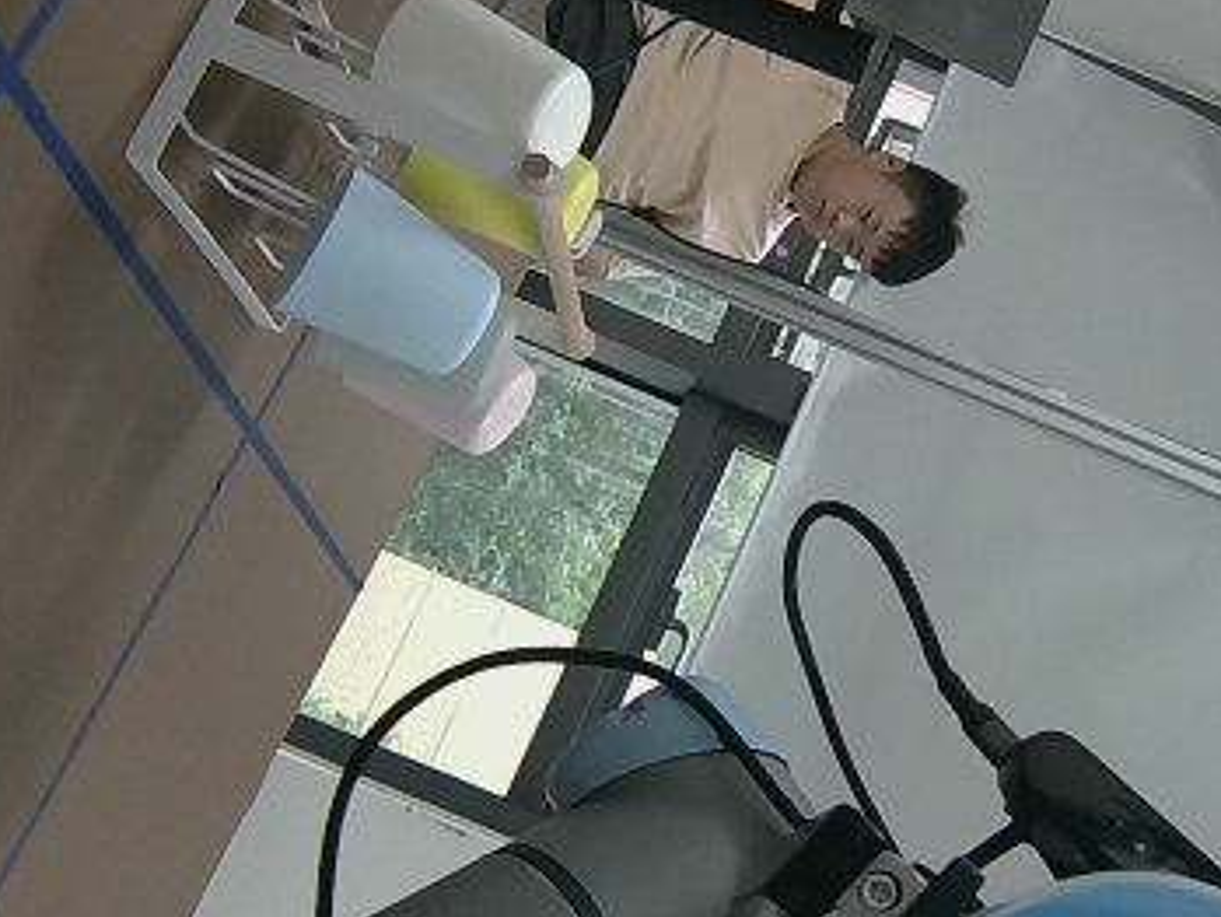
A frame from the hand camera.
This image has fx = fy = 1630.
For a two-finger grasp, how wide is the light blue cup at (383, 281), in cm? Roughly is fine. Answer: approximately 8 centimetres
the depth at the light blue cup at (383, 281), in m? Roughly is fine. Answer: approximately 0.72 metres
